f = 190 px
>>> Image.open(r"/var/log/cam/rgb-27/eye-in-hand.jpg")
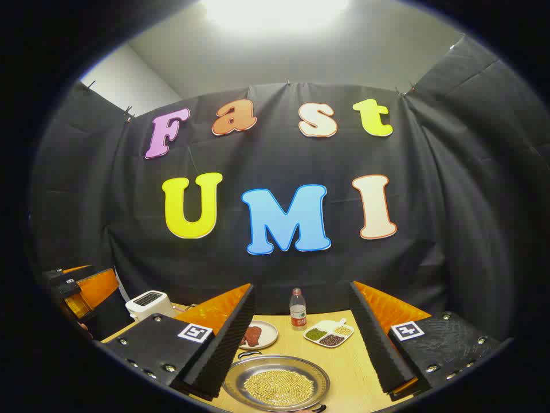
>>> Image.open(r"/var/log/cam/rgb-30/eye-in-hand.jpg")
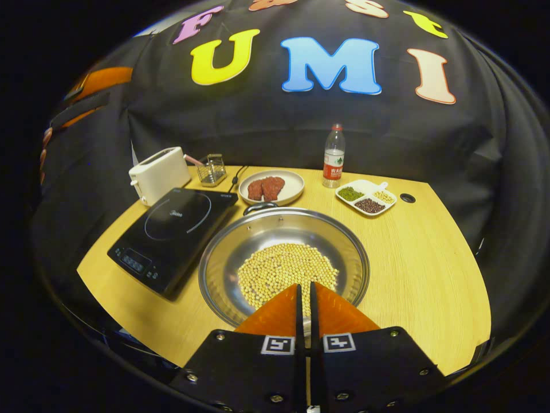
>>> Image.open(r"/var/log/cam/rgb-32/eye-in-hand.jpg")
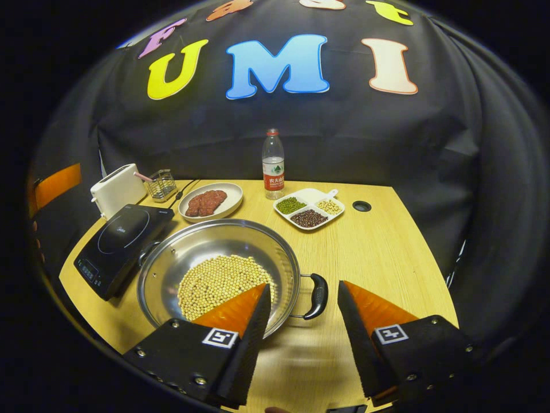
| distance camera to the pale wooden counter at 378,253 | 32.0 centimeters. |
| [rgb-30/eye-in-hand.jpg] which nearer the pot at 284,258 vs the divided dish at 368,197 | The pot. |
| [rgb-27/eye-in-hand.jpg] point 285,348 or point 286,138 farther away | Point 286,138. |
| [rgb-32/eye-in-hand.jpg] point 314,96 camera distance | 46.2 centimeters. |
